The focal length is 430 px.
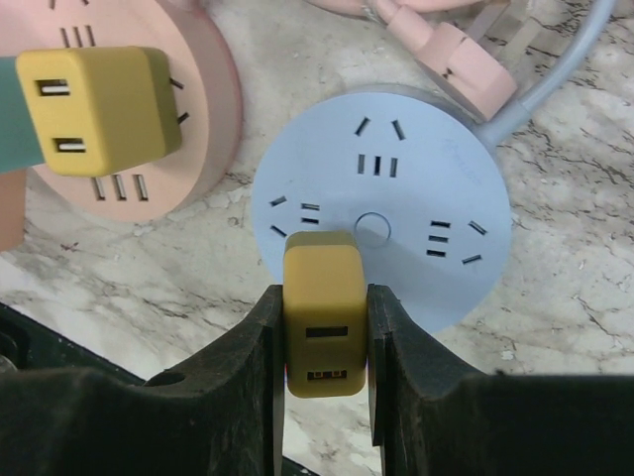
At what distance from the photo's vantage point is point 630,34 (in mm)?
145

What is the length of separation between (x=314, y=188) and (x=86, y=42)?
110 mm

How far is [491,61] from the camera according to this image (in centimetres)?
14.0

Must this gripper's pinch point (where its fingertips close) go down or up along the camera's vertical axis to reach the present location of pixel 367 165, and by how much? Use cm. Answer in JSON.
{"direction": "up", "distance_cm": 4.7}

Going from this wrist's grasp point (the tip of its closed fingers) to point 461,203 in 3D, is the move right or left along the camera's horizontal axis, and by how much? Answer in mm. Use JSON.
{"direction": "right", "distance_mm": 49}

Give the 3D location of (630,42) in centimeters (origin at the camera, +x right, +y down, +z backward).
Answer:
(11.4, -7.1, -14.6)

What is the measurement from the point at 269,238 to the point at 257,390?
118mm

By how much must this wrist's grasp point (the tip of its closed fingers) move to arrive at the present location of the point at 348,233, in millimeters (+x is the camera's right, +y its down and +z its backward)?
(7, -21, -14)

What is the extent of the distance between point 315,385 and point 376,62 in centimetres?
12.8

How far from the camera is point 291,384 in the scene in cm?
13.5

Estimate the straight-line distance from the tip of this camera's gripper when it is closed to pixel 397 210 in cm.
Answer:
4.4

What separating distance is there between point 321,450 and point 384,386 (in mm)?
229

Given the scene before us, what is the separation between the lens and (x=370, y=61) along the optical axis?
0.177 m

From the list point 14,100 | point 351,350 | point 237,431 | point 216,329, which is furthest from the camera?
point 216,329

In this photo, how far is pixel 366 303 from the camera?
0.418 feet

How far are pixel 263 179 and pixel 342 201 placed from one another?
0.113 ft

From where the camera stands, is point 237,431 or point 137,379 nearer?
point 237,431

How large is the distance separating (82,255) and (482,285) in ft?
0.766

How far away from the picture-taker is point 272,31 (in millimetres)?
185

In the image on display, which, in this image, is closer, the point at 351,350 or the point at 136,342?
the point at 351,350

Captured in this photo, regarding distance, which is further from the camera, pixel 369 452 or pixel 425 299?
pixel 369 452

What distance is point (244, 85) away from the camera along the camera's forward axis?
0.651 ft

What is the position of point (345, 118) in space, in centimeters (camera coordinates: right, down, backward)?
(1.1, -4.5, -16.0)

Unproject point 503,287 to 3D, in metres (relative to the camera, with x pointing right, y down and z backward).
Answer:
(0.088, 0.023, -0.197)

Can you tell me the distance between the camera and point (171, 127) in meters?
0.177

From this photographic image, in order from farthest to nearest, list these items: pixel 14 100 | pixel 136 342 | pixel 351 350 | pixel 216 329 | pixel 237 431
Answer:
pixel 136 342, pixel 216 329, pixel 14 100, pixel 351 350, pixel 237 431

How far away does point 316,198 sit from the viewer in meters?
0.177
